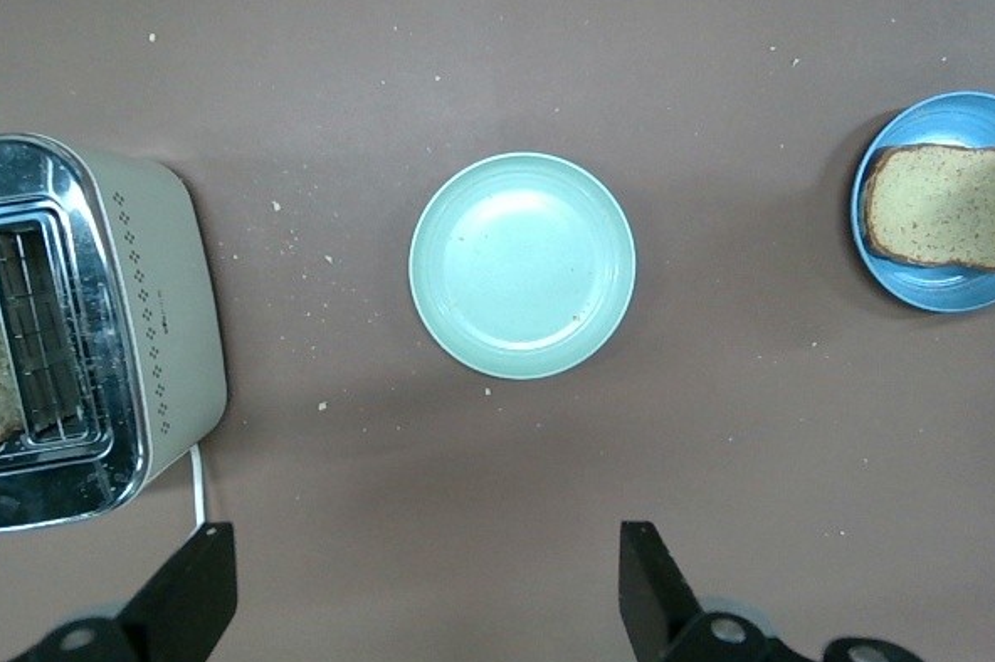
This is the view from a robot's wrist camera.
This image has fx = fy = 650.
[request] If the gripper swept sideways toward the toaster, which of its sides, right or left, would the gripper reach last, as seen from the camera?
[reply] left
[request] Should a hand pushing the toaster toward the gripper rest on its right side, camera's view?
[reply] no
